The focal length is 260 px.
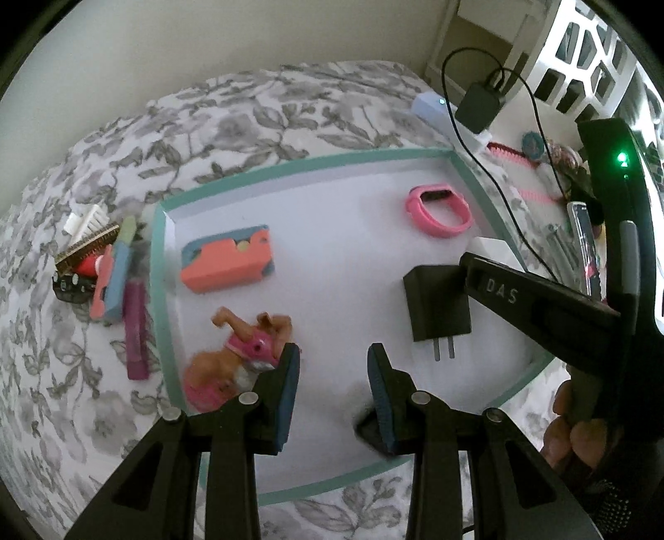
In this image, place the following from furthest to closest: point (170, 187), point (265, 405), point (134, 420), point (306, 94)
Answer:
point (306, 94)
point (170, 187)
point (134, 420)
point (265, 405)

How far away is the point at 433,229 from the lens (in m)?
0.204

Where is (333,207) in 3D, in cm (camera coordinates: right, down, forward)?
(0.2, -6.7, 21.2)

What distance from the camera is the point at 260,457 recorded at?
0.469 ft

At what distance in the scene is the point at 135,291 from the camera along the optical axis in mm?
167

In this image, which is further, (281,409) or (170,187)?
(170,187)

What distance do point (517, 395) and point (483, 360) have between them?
2.28 inches

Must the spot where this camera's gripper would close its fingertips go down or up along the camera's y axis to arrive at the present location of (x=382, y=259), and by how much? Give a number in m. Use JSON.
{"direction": "up", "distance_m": 0.056}

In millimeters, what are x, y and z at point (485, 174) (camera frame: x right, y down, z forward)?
(196, -141, 258)

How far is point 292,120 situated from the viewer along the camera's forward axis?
0.252 meters

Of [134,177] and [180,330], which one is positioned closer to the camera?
[180,330]

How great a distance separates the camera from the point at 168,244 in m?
0.179

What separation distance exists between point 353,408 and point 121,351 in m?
0.194

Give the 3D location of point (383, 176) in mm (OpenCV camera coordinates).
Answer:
(52, -106, 230)

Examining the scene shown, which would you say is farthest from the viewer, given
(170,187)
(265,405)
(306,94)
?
(306,94)

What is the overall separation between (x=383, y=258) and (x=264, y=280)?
0.094 meters

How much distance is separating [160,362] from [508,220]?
1.164 feet

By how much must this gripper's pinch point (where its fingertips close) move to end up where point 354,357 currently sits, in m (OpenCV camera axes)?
(0.017, 0.015, 0.043)

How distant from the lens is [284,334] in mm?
156

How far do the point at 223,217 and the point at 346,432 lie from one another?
19.5 cm

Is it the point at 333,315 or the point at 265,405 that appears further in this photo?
the point at 333,315

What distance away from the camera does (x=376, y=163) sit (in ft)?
0.714

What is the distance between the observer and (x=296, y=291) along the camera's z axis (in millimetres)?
185

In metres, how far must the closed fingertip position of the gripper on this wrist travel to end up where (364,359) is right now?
0.052

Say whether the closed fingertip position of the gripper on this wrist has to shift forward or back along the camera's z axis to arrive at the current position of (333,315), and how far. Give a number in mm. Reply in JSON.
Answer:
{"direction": "forward", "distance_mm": 51}

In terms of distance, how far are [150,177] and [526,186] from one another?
50.8cm

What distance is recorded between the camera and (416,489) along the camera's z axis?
47mm
